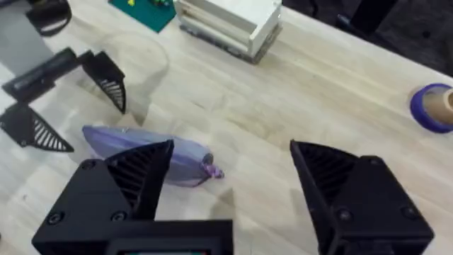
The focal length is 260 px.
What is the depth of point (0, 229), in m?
0.45
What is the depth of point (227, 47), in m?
0.55
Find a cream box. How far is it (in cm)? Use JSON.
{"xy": [230, 20], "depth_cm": 51.0}
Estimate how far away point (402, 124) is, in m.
0.50
